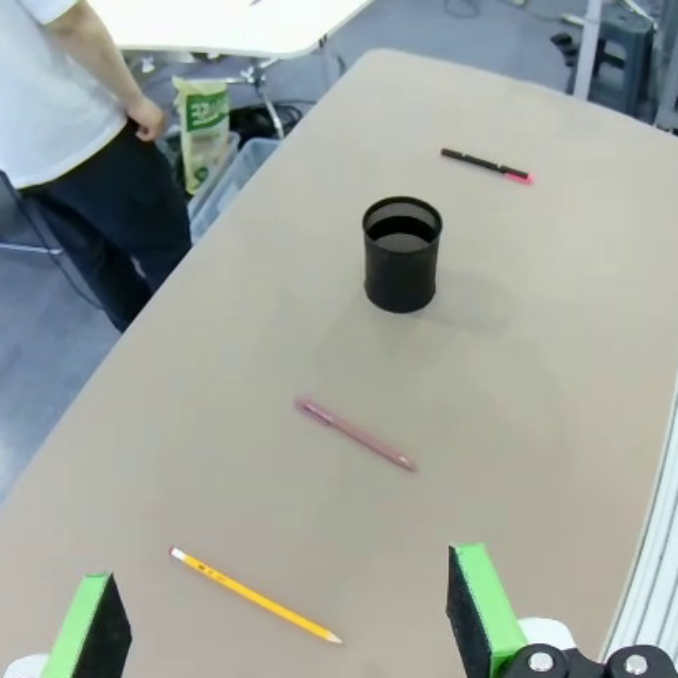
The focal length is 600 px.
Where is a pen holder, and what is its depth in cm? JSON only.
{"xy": [400, 226], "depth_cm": 62.8}
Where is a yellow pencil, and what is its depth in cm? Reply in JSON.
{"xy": [192, 561], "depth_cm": 54.5}
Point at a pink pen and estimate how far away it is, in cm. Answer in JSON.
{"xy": [304, 404], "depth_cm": 61.2}
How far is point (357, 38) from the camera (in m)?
2.621
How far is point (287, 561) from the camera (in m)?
0.539
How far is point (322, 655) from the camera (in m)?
0.493
